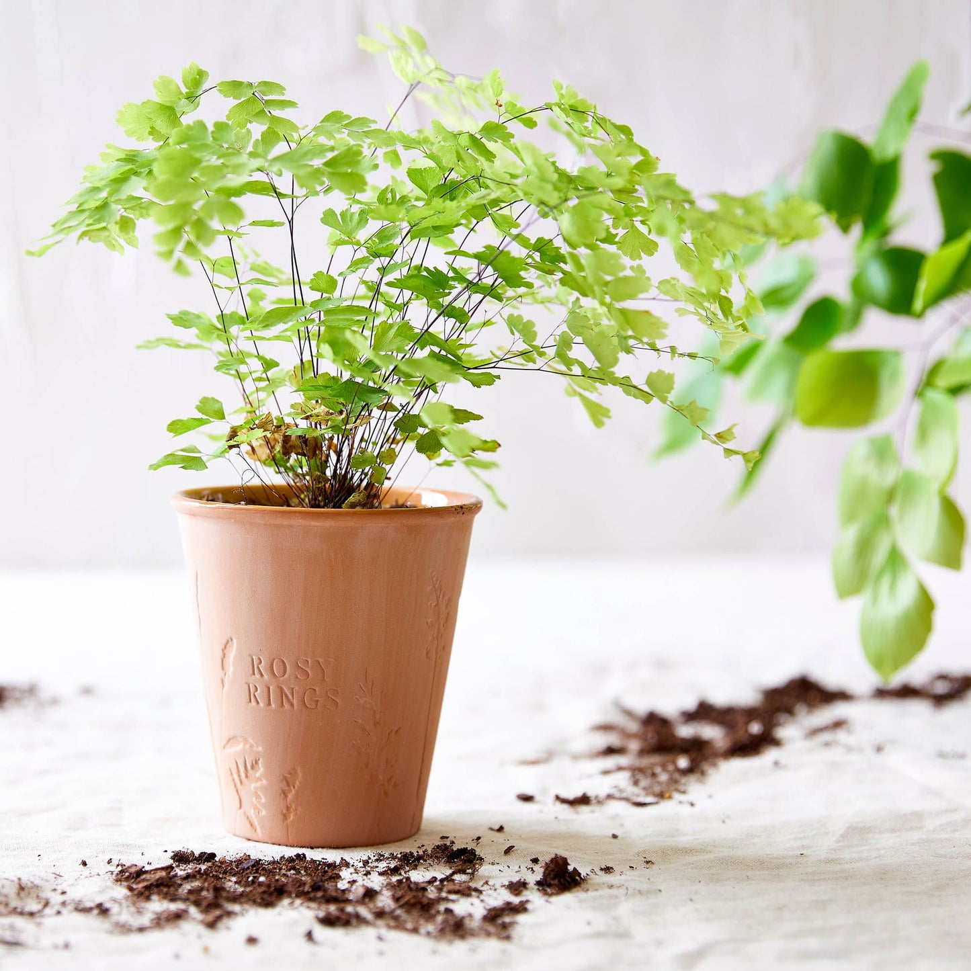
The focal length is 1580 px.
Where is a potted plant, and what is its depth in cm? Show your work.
Location: (382, 384)
Endpoints: (242, 832), (492, 74)
Apparent size = √((492 − 242)² + (832 − 74)²) = 798 px
Real size ≈ 26.8 cm
Distance = focal length × real size / apparent size = 1580 × 26.8 / 798 = 53.1 cm
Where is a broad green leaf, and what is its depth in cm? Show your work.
Location: (894, 617)
Endpoints: (888, 680), (899, 552)
Apparent size = √((899 − 888)² + (680 − 552)²) = 128 px
Real size ≈ 4.8 cm
Distance = focal length × real size / apparent size = 1580 × 4.8 / 128 = 59.2 cm
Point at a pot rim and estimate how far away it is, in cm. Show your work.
Location: (431, 509)
Endpoints: (172, 503), (480, 506)
Apparent size = √((480 − 172)² + (506 − 503)²) = 308 px
Real size ≈ 10.7 cm
Distance = focal length × real size / apparent size = 1580 × 10.7 / 308 = 54.9 cm
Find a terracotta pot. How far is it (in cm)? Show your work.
Location: (324, 656)
Endpoints: (322, 846), (327, 511)
Apparent size = √((327 − 322)² + (846 − 511)²) = 335 px
Real size ≈ 11.4 cm
Distance = focal length × real size / apparent size = 1580 × 11.4 / 335 = 53.8 cm
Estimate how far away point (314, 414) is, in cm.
52.7
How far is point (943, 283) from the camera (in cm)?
62.6
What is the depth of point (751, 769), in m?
0.654
